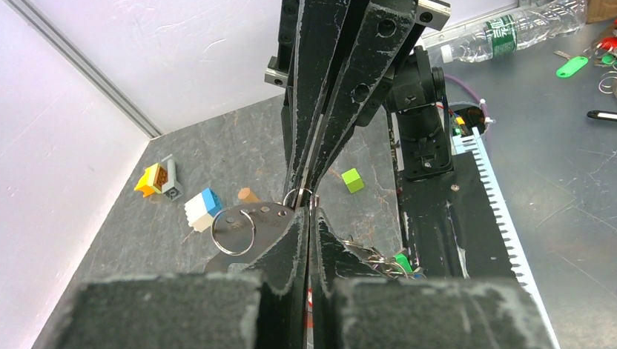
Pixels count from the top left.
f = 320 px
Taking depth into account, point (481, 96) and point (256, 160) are 0.44 meters apart.
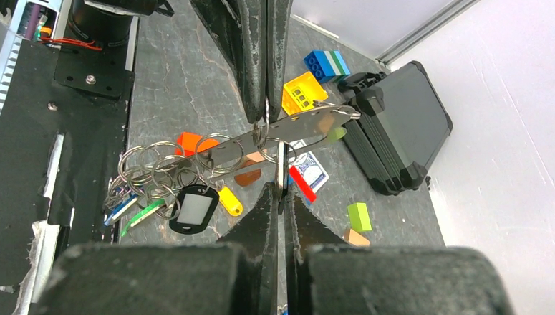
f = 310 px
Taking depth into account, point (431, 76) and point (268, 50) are 0.87 meters apart.
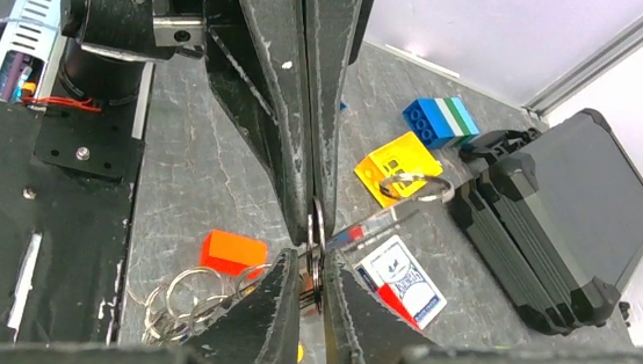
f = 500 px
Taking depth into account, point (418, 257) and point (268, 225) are 0.19 meters apart.
